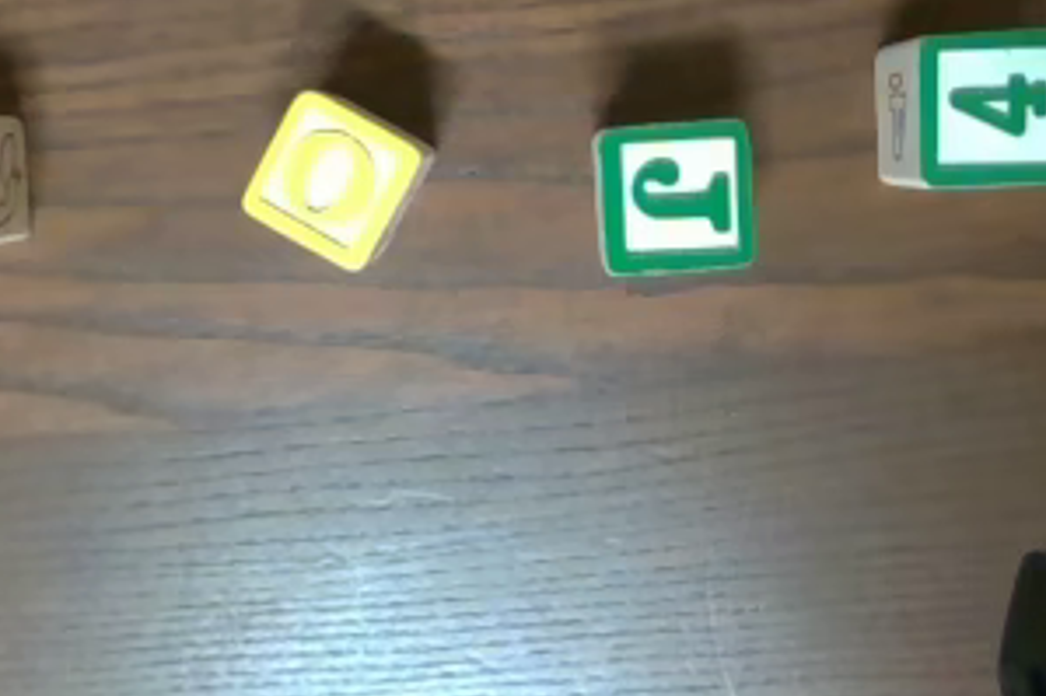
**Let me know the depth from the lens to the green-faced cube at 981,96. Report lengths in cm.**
~22.1 cm.

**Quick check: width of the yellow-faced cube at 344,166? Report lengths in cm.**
~3.1 cm.

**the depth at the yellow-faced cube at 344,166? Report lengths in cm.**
~23.9 cm.

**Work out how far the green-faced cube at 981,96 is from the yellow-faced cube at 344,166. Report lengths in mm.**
~127 mm.

